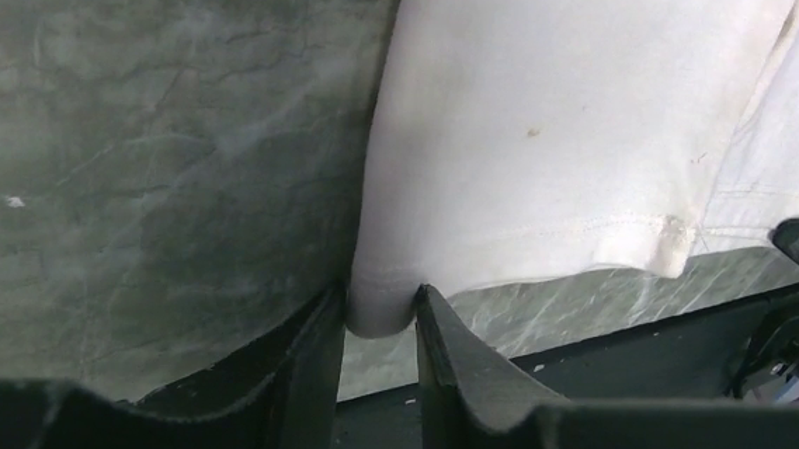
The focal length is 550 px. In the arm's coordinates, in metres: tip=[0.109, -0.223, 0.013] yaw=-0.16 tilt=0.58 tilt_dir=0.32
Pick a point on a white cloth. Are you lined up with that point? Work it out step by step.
White cloth: pixel (615, 89)
Spot straight below the gripper: (377, 294)
Error right in the image ≈ 0.077 m
Error up in the image ≈ 0.044 m
Image right, in the arm's axes = (cos(yaw), sin(yaw)) = (cos(-0.16), sin(-0.16)) = (0.987, -0.159)
Image up, in the arm's axes = (-sin(yaw), cos(yaw)) = (0.159, 0.987)
Move = error right × image right + error up × image up = 0.077 × (0.987, -0.159) + 0.044 × (0.159, 0.987) = (0.083, 0.031) m
Goal = tip + move = (0.109, -0.223) + (0.083, 0.031) = (0.192, -0.192) m
Distance to move = √(0.083² + 0.031²) = 0.089 m
Lined up (within 0.02 m)? 0.089 ≥ 0.02, so no
